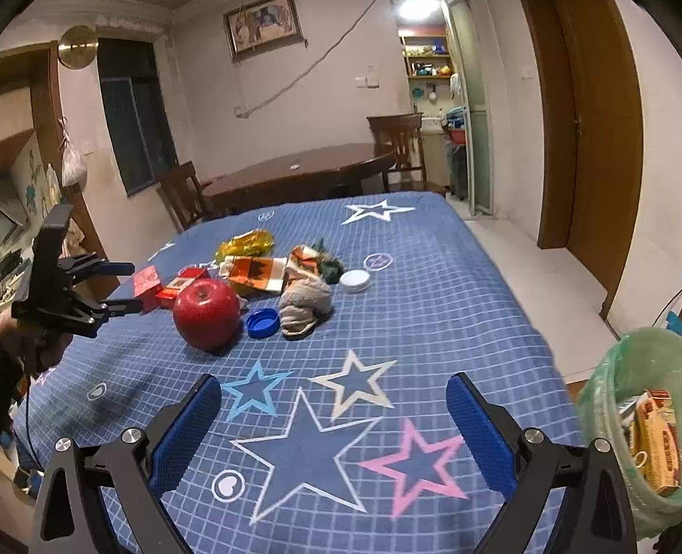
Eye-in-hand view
Of the point at (473, 309) and the point at (420, 514), the camera is closer to the point at (420, 514).
In this image, the depth of the point at (491, 429) is roughly sixty-nine millimetres.
The point at (366, 349) is at a depth of two hundred sixty millimetres.
